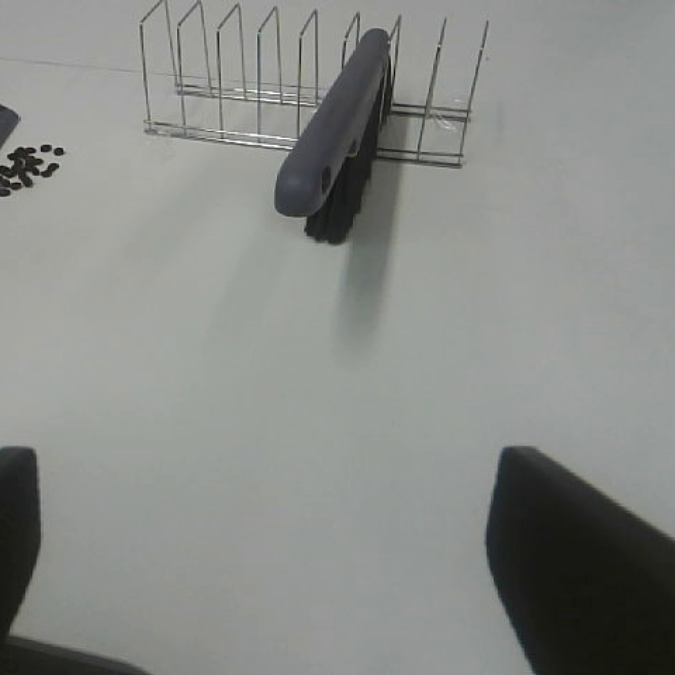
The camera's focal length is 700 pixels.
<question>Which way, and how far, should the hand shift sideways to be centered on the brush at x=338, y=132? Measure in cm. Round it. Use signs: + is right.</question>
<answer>5</answer>
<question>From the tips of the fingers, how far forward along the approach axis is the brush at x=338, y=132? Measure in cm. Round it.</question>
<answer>34</answer>
